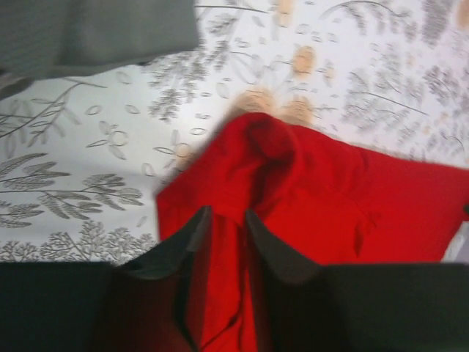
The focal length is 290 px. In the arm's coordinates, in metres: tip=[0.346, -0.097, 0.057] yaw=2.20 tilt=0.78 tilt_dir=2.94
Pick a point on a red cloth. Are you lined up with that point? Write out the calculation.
Red cloth: at (344, 203)
Spot straight below the gripper: (198, 194)
Error right in the image ≈ 0.163 m
Error up in the image ≈ -0.054 m
Image right, in the arm's axes = (cos(yaw), sin(yaw)) = (cos(2.20), sin(2.20)) = (-0.589, 0.808)
Image up, in the arm's axes = (-sin(yaw), cos(yaw)) = (-0.808, -0.589)
Move = error right × image right + error up × image up = 0.163 × (-0.589, 0.808) + (-0.054) × (-0.808, -0.589) = (-0.052, 0.164) m
Goal = tip + move = (0.346, -0.097) + (-0.052, 0.164) = (0.294, 0.067) m
Length of the move = √((-0.052)² + 0.164²) = 0.172 m
Lined up (within 0.02 m)? 0.172 ≥ 0.02, so no
